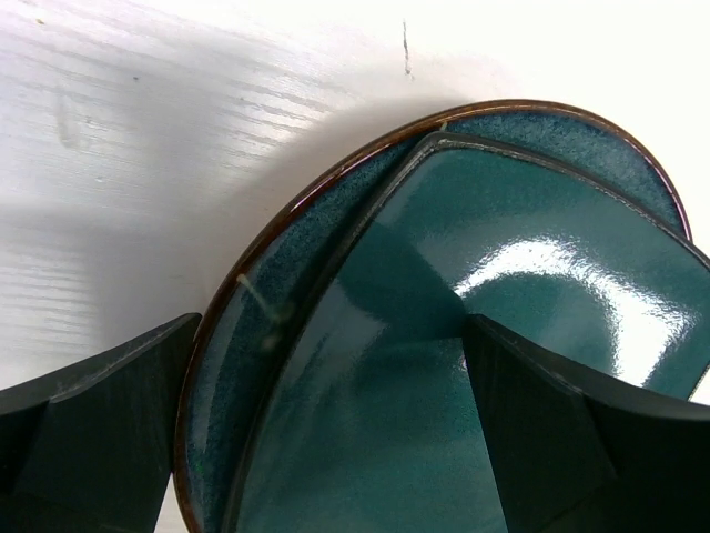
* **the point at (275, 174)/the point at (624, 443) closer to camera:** the point at (624, 443)
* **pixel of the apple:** not in this picture
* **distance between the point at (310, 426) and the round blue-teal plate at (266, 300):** 42mm
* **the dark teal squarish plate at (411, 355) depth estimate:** 134mm
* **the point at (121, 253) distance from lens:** 135mm
